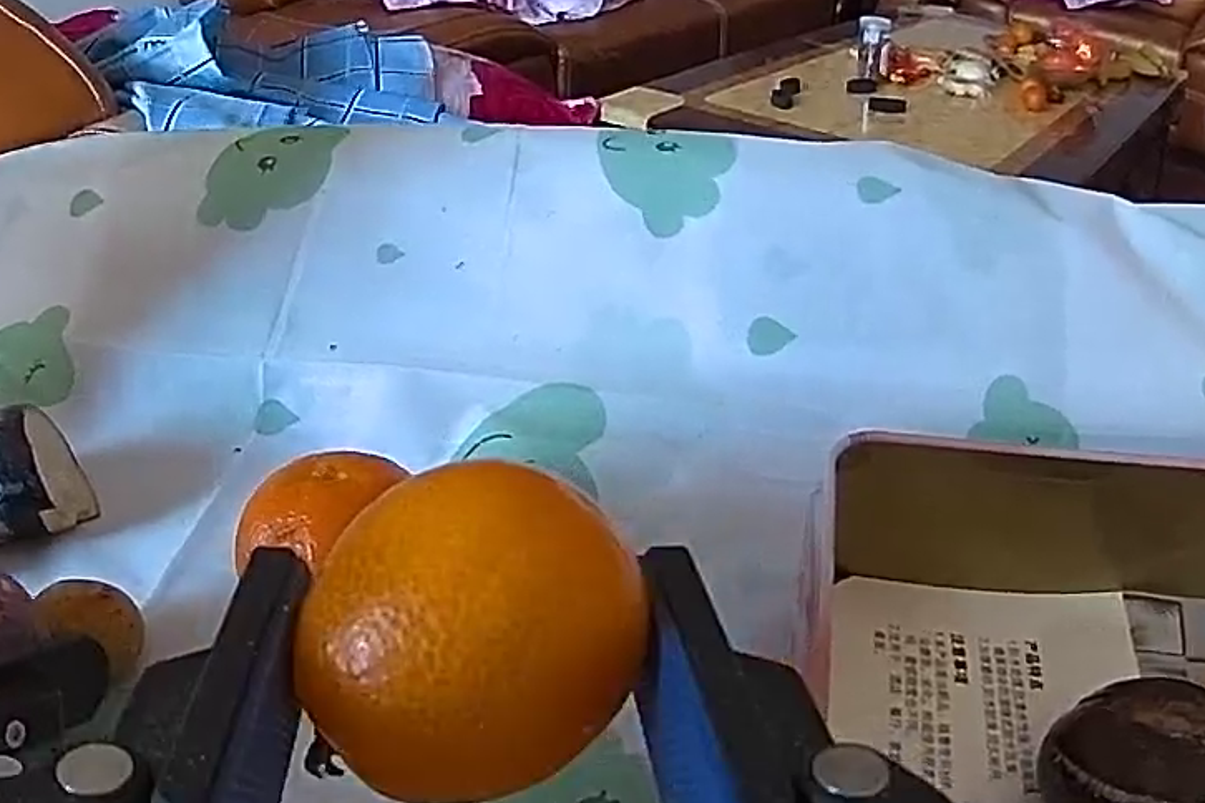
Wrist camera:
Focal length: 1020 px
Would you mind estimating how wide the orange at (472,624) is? 3.7 centimetres, roughly.
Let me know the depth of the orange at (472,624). Approximately 9.6 centimetres.
